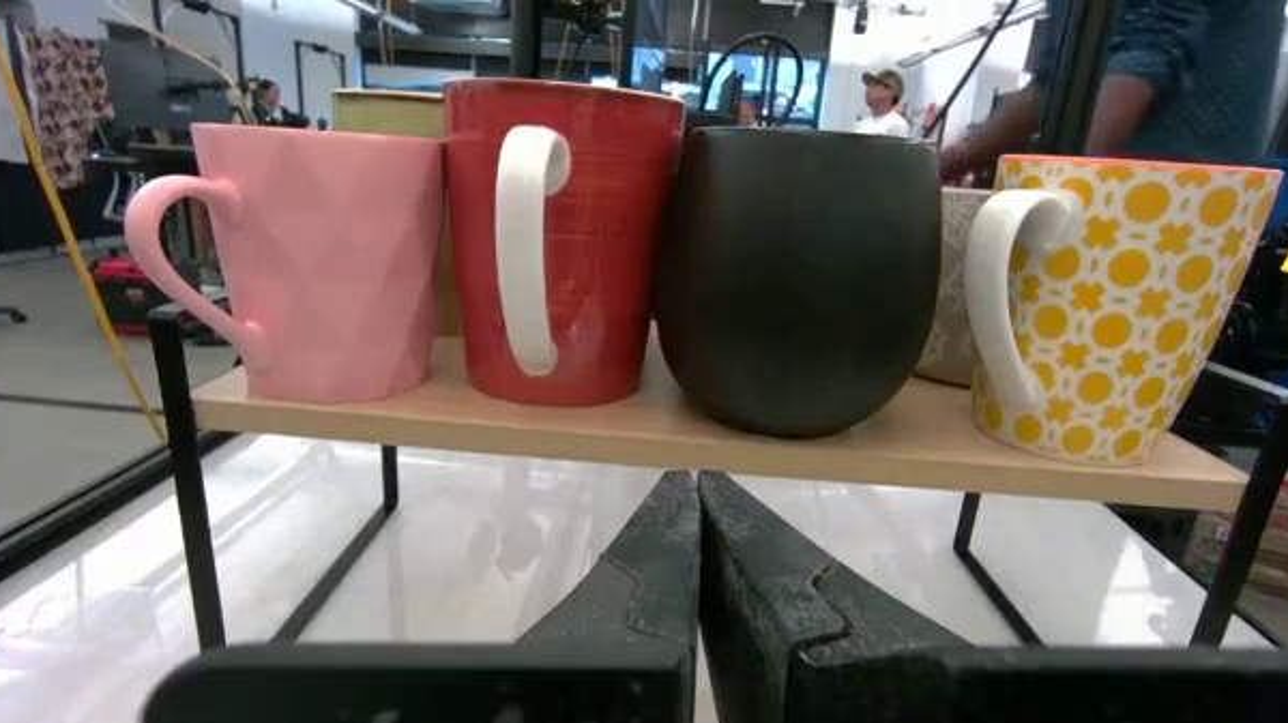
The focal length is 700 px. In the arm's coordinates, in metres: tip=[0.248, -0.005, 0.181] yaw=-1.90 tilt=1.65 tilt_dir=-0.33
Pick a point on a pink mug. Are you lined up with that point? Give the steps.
Pink mug: at (329, 258)
Going straight down, the gripper lands: below the picture
Gap right in the picture ≈ -0.124 m
Gap up in the picture ≈ 0.158 m
Picture right, in the arm's axes = (cos(yaw), sin(yaw)) = (cos(-1.90), sin(-1.90)) = (-0.323, -0.946)
Picture up, in the arm's axes = (-sin(yaw), cos(yaw)) = (0.946, -0.323)
Move = gap right · picture right + gap up · picture up = -0.124 · (-0.323, -0.946) + 0.158 · (0.946, -0.323) = (0.190, 0.066) m
Target = tip + move = (0.248, -0.005) + (0.190, 0.066) = (0.438, 0.061) m
Length of the move = √(0.190² + 0.066²) = 0.201 m
Lined up (within 0.02 m)? 0.201 ≥ 0.02, so no
